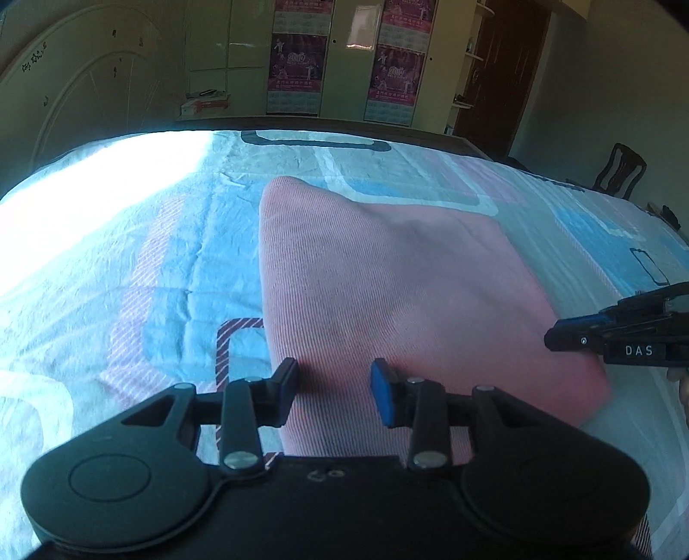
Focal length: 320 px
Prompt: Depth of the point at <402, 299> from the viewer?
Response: Estimated at 21.2 cm.

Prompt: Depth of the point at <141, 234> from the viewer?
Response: Estimated at 27.1 cm.

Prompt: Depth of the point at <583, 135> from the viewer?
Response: Estimated at 218.6 cm.

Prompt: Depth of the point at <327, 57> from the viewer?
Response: Estimated at 189.0 cm.

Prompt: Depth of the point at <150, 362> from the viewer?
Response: Estimated at 18.7 cm.

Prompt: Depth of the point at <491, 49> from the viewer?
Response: Estimated at 226.2 cm.

